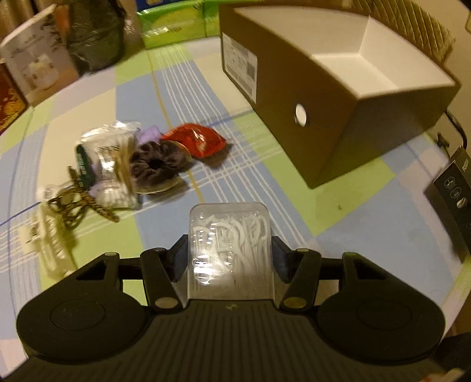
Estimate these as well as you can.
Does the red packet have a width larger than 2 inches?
No
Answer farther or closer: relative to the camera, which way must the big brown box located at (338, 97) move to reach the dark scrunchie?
farther
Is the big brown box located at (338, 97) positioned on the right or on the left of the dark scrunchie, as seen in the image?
right
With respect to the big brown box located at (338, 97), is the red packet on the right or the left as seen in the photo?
left
